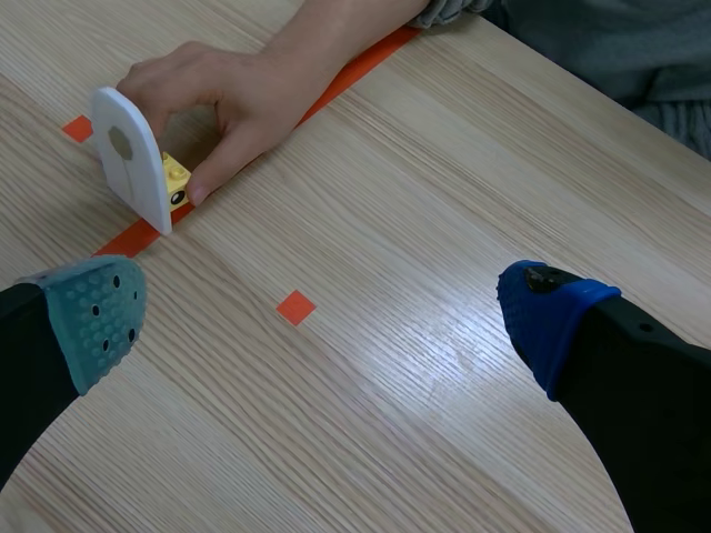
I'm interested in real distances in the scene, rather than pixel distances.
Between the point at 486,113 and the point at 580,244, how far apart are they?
156mm

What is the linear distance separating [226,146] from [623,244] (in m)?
0.35

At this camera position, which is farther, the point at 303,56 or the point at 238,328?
the point at 303,56

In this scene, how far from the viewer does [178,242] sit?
0.31 meters

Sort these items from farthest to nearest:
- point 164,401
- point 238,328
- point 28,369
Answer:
point 238,328, point 164,401, point 28,369

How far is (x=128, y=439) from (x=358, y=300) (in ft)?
0.55

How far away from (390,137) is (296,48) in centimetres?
11.1

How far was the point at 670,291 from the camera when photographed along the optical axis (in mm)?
373

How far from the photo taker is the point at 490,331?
327 mm

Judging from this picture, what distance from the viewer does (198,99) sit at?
28.7 centimetres

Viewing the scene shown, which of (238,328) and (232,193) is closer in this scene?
(238,328)

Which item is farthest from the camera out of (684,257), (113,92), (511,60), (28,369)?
(511,60)

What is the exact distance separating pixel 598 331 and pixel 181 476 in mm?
254

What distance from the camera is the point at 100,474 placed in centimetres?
24.5

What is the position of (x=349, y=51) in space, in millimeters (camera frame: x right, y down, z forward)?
(-11, -180, 366)

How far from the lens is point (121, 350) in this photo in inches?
4.01

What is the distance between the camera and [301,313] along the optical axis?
0.31m

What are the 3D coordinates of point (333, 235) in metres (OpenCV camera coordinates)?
(-0.022, -0.022, 0.338)

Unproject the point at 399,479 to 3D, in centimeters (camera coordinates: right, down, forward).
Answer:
(2.3, 13.5, 27.2)

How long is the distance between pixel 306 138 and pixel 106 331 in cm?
30.5

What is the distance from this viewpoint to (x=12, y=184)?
1.014ft

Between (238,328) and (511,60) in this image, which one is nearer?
(238,328)

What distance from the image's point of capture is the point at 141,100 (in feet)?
0.89
